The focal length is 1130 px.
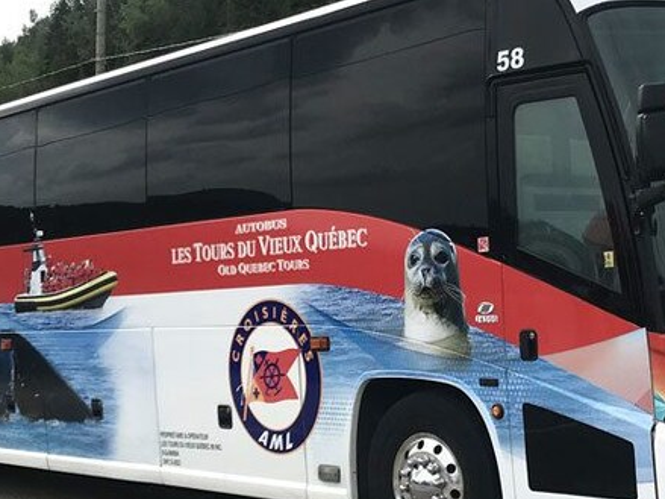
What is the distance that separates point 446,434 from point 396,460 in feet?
1.44

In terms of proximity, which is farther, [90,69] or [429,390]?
[90,69]

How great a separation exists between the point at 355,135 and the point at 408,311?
1167 millimetres

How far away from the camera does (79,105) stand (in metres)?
9.41

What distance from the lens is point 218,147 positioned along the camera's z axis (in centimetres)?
790

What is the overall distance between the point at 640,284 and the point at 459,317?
1166mm

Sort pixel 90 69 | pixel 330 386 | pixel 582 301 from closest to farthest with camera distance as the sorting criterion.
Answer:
1. pixel 582 301
2. pixel 330 386
3. pixel 90 69

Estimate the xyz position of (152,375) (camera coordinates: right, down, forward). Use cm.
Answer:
(-134, 94, 840)

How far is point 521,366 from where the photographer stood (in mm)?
5875

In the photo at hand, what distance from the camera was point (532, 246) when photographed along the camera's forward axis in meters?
5.85

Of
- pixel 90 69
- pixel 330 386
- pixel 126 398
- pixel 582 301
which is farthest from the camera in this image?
pixel 90 69

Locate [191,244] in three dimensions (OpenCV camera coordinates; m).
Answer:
(-1.00, -0.03, 8.07)

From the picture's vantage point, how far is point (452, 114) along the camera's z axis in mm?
6318

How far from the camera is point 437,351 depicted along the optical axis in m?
6.30

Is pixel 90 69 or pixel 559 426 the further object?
pixel 90 69

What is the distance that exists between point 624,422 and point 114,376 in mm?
4585

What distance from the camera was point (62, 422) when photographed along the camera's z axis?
30.7 ft

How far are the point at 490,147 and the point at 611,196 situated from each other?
0.86 meters

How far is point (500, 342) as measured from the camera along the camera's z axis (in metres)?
5.98

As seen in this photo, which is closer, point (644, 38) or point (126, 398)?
point (644, 38)

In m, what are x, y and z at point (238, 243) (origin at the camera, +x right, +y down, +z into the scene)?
(-0.64, -0.04, 7.66)

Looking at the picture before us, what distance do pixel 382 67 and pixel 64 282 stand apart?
3839 millimetres

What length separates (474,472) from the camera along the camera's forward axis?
6.06 m
